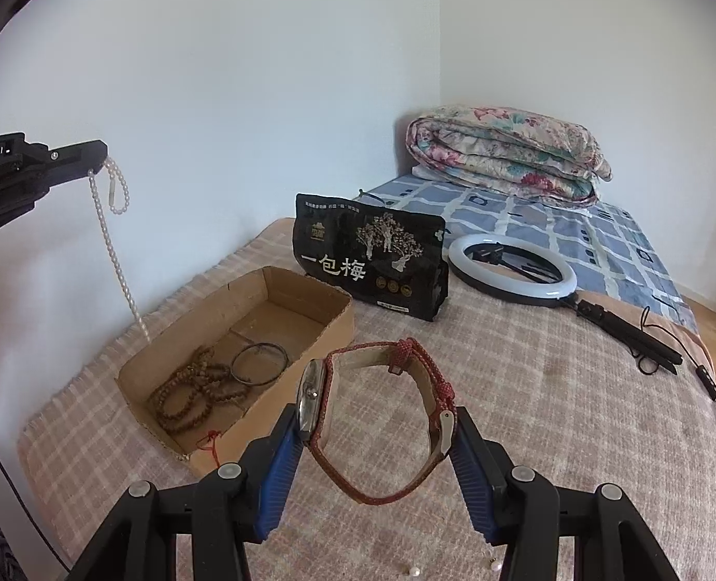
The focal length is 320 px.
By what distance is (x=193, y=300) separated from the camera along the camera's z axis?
1.598 ft

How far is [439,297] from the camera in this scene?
0.434 m

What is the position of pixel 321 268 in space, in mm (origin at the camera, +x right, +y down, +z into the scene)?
(-54, -34, 481)

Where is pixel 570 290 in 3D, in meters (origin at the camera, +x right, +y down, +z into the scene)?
(0.355, -0.009, 0.450)

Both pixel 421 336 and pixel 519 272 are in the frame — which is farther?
pixel 519 272

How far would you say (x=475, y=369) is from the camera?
1.140 feet

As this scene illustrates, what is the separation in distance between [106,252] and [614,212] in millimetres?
1658

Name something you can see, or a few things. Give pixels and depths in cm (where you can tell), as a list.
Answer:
- necklace (116,258)
- black snack bag (370,258): 44.1 cm
- folded quilt (504,147): 94.8 cm
- red cord (212,442)
- ring light (512,271)
- dark bangle (259,364)

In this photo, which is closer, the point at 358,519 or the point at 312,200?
the point at 358,519

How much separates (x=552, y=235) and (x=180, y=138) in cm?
89.1

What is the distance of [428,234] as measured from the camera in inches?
14.97

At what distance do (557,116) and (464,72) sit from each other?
0.484 metres

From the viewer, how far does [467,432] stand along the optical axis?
90mm

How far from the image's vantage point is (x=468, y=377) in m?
0.338

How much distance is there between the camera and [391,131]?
3.515ft

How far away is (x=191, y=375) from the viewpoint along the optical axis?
0.337 metres

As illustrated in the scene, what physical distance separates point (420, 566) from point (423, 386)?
0.189 m

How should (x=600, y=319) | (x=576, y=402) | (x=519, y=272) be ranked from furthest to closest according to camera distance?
(x=519, y=272) > (x=600, y=319) > (x=576, y=402)
